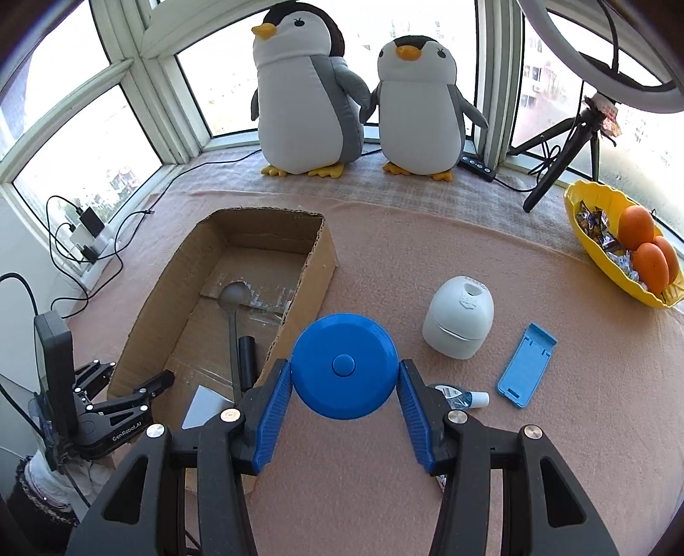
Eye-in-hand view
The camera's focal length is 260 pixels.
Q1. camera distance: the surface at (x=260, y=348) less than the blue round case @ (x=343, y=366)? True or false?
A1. false

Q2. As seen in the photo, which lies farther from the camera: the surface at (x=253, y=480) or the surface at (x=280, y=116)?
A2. the surface at (x=280, y=116)

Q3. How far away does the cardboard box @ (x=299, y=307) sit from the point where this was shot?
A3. about 20.4cm

